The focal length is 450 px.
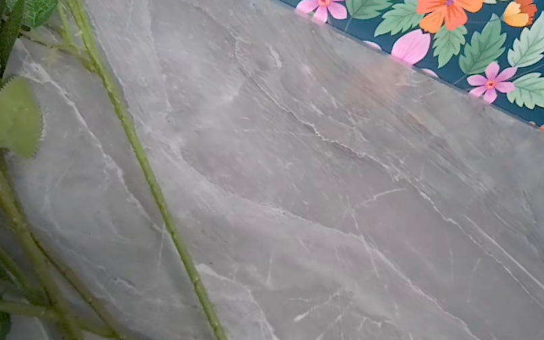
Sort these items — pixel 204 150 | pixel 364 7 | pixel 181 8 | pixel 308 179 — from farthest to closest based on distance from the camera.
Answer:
pixel 364 7, pixel 181 8, pixel 308 179, pixel 204 150

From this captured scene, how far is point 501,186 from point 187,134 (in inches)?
13.17

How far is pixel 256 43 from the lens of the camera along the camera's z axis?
0.399m

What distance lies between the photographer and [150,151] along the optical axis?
28.9 centimetres

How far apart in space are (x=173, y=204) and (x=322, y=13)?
0.989ft

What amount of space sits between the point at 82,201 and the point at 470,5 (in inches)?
16.97

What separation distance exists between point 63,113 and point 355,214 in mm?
212

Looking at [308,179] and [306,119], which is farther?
[306,119]

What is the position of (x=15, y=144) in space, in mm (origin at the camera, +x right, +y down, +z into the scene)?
(-136, -14, 241)

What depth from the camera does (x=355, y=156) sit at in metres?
0.381

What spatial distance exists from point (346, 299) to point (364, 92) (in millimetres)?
204

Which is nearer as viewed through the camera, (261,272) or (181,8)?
(261,272)

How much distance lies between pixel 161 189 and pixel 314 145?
14.9cm

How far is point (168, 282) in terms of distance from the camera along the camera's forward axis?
25.3 centimetres

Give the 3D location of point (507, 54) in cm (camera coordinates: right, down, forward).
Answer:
(27.8, -13.0, 52.1)

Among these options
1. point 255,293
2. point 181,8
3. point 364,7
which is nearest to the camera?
point 255,293

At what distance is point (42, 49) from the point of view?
29.1 cm

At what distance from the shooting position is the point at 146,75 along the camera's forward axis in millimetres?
321

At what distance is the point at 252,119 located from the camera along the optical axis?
1.140ft

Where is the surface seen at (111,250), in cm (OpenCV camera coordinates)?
(-8.5, 3.9, 24.7)

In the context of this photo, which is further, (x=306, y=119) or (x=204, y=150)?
(x=306, y=119)

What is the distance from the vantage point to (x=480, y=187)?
0.447 m

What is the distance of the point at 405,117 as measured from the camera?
0.444 m
